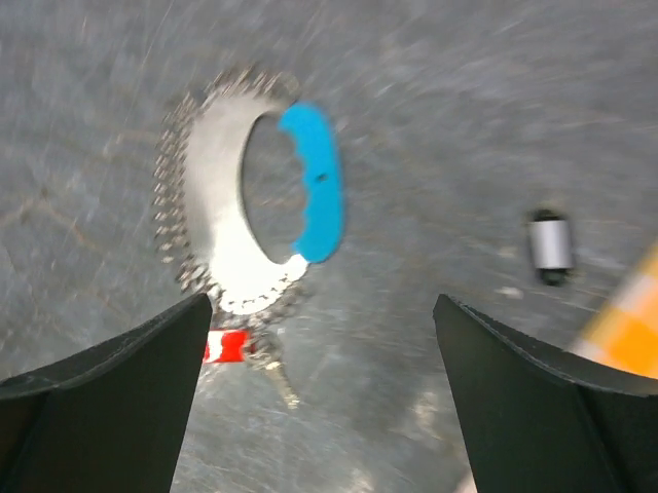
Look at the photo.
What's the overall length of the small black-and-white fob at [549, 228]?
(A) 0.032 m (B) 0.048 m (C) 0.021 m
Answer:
(B) 0.048 m
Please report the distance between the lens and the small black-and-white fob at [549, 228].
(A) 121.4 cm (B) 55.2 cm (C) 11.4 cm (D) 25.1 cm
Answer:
(D) 25.1 cm
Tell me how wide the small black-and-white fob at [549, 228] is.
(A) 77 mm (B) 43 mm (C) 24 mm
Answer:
(C) 24 mm
